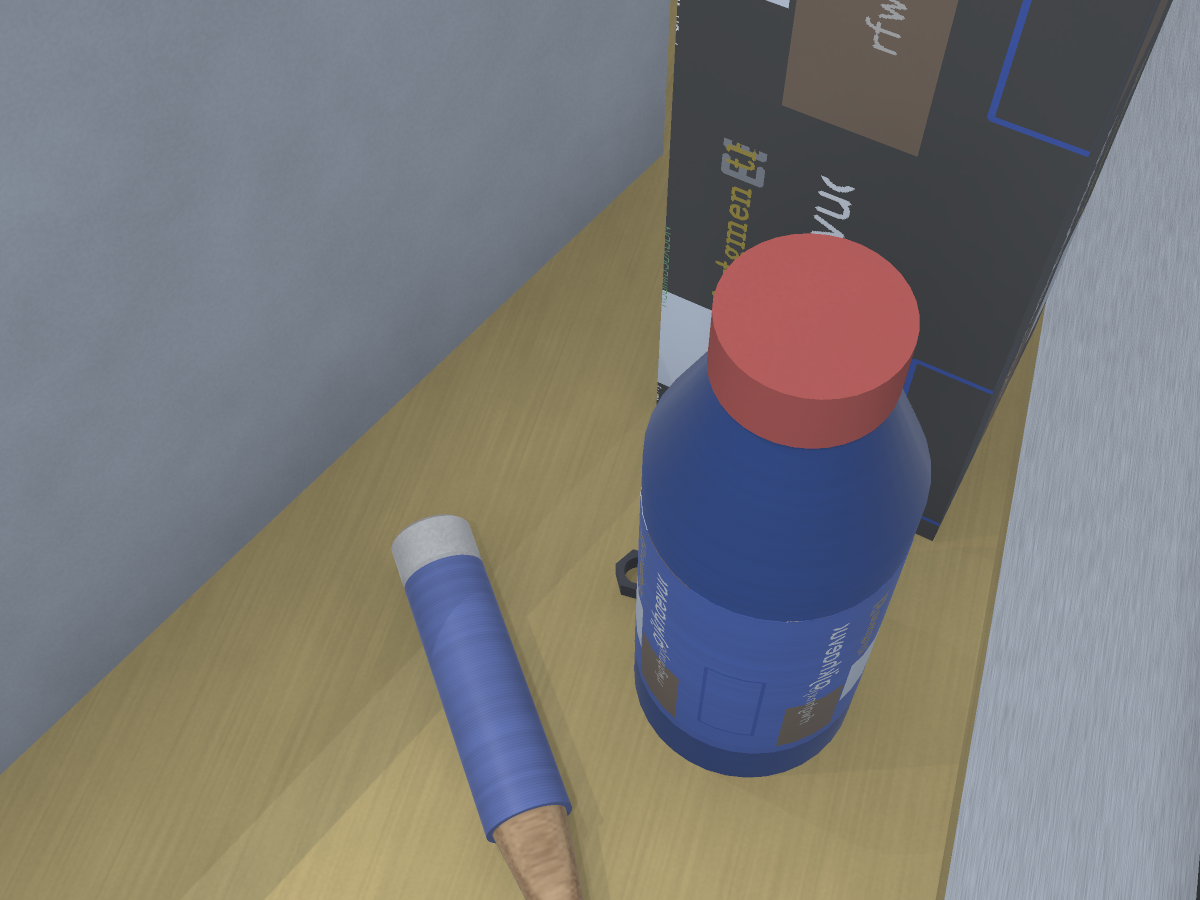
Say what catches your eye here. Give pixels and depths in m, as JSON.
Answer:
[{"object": "marker", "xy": [489, 706], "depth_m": 0.300}]

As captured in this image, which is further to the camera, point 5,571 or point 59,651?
point 59,651

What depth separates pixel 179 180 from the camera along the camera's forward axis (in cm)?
25.2

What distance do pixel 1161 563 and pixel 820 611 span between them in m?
1.011

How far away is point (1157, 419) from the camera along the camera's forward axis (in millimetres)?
1235

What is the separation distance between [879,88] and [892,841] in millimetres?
155

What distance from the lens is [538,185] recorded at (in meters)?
0.357

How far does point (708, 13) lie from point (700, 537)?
89 millimetres

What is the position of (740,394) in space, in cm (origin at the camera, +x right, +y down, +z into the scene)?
(2.0, -0.8, 21.1)

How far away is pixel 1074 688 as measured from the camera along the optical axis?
1108mm

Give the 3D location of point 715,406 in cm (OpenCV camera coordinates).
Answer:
(1.8, -0.7, 22.3)

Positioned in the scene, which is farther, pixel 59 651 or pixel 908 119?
pixel 59 651

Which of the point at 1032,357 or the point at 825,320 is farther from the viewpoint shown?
the point at 1032,357

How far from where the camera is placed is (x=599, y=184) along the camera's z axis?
15.08 inches

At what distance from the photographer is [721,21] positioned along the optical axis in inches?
9.67

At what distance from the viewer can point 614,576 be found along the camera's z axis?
0.336 meters

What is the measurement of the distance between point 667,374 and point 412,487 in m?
0.067

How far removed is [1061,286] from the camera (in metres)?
1.310
